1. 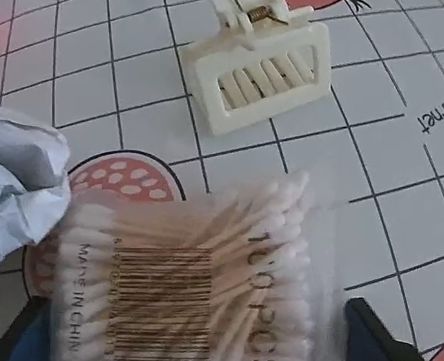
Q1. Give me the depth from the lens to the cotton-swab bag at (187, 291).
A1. 3.6 inches

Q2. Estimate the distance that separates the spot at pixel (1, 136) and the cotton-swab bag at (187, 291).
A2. 2.6 inches

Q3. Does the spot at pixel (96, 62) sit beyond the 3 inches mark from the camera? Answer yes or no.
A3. Yes

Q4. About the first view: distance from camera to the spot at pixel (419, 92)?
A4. 5.7 inches

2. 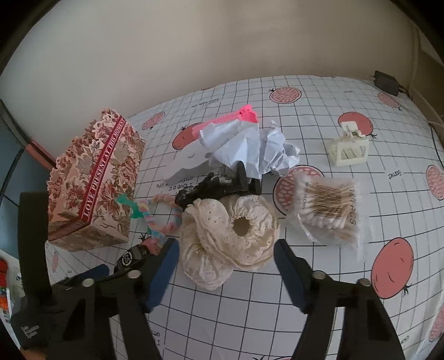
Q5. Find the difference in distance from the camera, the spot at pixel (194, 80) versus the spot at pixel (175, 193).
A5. 6.3 inches

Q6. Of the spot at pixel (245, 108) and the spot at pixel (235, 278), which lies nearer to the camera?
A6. The spot at pixel (235, 278)

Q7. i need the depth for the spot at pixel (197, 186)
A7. 6.1 inches

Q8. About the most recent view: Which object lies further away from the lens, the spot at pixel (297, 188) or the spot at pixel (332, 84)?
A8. The spot at pixel (332, 84)

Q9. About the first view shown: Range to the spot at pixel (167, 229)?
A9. 3.9 inches

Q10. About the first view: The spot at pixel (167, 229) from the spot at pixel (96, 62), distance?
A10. 3.8 inches

